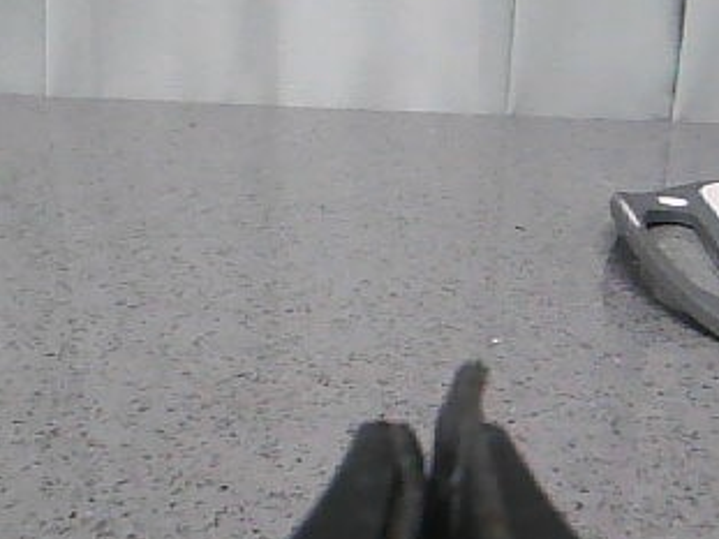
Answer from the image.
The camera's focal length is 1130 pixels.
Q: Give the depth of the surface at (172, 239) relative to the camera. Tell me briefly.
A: Maybe 0.521 m.
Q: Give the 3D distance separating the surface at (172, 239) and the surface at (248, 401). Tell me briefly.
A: 0.167 m
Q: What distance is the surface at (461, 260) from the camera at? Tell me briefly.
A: Somewhere near 0.501 m.
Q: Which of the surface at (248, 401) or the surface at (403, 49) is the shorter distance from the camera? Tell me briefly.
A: The surface at (248, 401) is in front.
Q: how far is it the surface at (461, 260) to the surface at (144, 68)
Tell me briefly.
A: About 0.364 m, straight-line.
